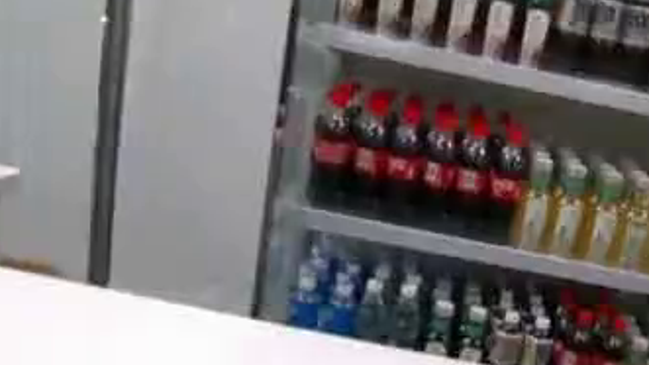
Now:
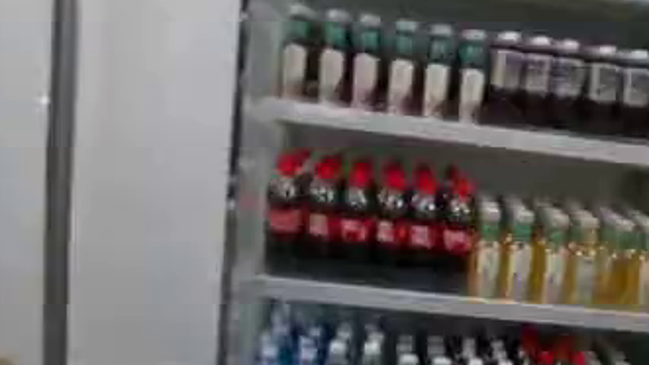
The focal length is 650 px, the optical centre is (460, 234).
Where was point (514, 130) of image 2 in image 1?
[576, 79]
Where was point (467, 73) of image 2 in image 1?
[532, 14]
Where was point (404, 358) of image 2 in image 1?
[440, 303]
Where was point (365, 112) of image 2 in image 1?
[422, 47]
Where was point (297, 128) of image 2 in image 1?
[351, 58]
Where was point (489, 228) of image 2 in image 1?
[539, 179]
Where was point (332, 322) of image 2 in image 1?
[371, 261]
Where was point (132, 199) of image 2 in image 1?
[181, 119]
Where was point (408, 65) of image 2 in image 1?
[471, 0]
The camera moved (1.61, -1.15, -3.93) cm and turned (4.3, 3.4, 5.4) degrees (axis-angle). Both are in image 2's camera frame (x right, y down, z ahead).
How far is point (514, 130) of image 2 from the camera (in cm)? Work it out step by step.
In image 1: (576, 79)
Lens distortion: small
Without the rotation = (576, 79) rotated by (-4.3, -3.4, -5.4) degrees = (523, 123)
Shift in x = 523 − 514 = 9 px, too small to triangulate
Estimated depth ≈ 133.1 cm
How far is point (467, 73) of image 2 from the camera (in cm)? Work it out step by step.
In image 1: (532, 14)
Lens distortion: small
Without the rotation = (532, 14) rotated by (-4.3, -3.4, -5.4) degrees = (474, 64)
Shift in y = 64 − 73 = -9 px, too small to triangulate
Estimated depth ≈ 134.3 cm
